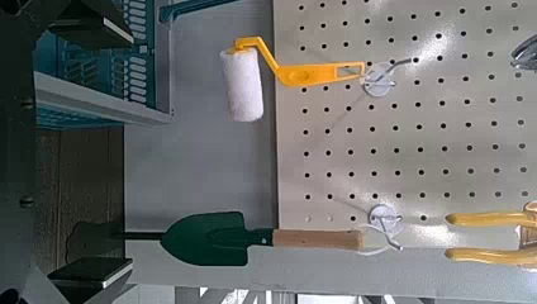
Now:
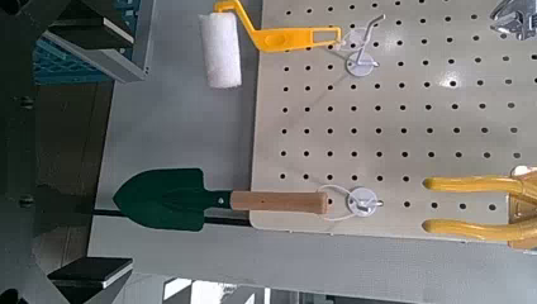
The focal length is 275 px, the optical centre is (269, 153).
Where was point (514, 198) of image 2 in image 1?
[526, 228]
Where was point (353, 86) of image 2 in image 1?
[371, 107]
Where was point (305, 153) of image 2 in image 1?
[328, 175]
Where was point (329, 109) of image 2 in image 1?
[349, 130]
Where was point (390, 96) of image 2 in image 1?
[407, 116]
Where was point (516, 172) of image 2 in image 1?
[528, 207]
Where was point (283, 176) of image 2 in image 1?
[308, 197]
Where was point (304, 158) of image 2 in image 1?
[327, 179]
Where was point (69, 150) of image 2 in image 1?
[95, 182]
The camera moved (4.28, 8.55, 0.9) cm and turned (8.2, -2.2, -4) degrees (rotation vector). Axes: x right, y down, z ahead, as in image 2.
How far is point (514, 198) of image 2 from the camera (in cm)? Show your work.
Same point in image 1: (526, 228)
Lens distortion: small
With the camera's turn undone = (526, 228) rotated by (-8.2, 2.2, 4) degrees = (555, 297)
Shift in y = 297 - 198 = 99 px
Pixels from centre = 297 - 153 = 144 px
Depth = (focal length * move down - pixels from centre * move ahead) / shift = (275 * 8.55 - 144 * 0.9) / 99 = (2351.25 - 129.6) / 99 = 2221.65 / 99 = 22.4 cm
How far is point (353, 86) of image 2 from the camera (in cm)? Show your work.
Same point in image 1: (371, 107)
Lens distortion: small
With the camera's turn undone = (371, 107) rotated by (-8.2, 2.2, 4) degrees = (384, 154)
Shift in y = 154 - 86 = 68 px
Pixels from centre = 154 - 153 = 1 px
Depth = (focal length * move down - pixels from centre * move ahead) / shift = (275 * 8.55 - 1 * 0.9) / 68 = (2351.25 - 0.9) / 68 = 2350.35 / 68 = 34.6 cm
